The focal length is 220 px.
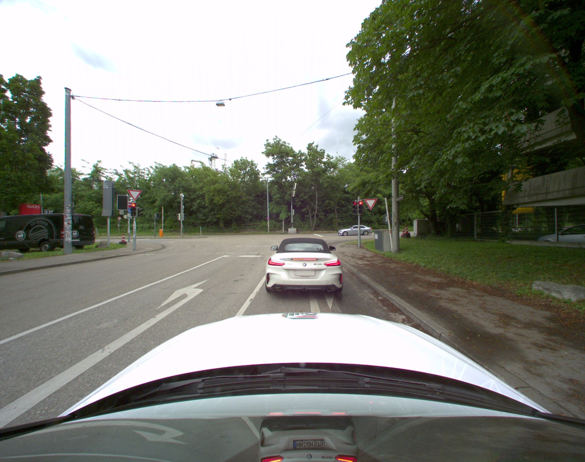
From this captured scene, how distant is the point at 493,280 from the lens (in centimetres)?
529

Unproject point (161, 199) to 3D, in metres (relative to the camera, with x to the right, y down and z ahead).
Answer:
(-23.02, -5.12, 37.34)

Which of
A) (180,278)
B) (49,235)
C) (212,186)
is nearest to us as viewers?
(180,278)

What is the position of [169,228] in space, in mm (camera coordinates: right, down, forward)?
(-24136, -255, 41601)

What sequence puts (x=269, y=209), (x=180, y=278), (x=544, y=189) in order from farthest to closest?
(x=269, y=209) > (x=544, y=189) > (x=180, y=278)

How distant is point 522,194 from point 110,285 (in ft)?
59.7

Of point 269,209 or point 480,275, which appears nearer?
point 480,275

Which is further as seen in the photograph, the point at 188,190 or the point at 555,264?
the point at 188,190

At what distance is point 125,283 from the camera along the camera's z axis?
6262 mm

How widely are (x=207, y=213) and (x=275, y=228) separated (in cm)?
1240

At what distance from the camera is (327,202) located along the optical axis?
3904 centimetres

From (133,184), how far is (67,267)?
147 ft

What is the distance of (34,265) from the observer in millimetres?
8727

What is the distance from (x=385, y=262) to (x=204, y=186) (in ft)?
116

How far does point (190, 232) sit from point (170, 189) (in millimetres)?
8170

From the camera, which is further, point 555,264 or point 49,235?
point 49,235

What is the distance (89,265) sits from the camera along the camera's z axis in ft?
31.2

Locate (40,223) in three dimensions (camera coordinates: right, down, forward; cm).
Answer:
(-1521, -38, 1298)

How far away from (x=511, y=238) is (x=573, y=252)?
5.50m

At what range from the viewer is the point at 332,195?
39.4m

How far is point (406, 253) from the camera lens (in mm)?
10333

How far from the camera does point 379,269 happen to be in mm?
7650

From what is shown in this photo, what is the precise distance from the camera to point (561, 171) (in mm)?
9885
